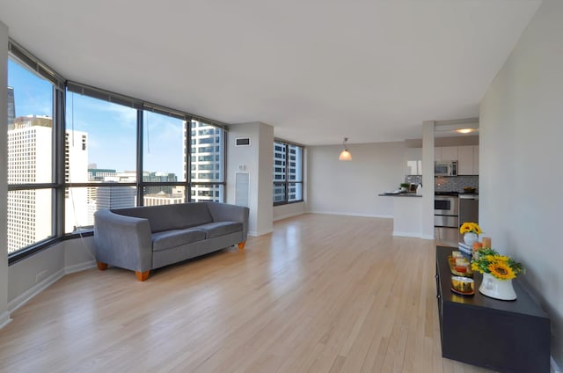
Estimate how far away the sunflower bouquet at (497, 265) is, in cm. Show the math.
Edge pixels: (474, 253), (522, 273)
Real span ≈ 36.2 cm
Span in the image = √((522 − 474)² + (273 − 253)²) = 52 px
Focal length ≈ 280 px
Depth = focal length × real span ÷ span in the image = 280 × 36.2 ÷ 52 = 194.9 cm
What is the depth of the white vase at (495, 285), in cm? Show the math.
Edge pixels: (479, 287), (516, 296)
Real span ≈ 26.6 cm
Span in the image = √((516 − 479)² + (296 − 287)²) = 38 px
Depth = focal length × real span ÷ span in the image = 280 × 26.6 ÷ 38 = 196.0 cm
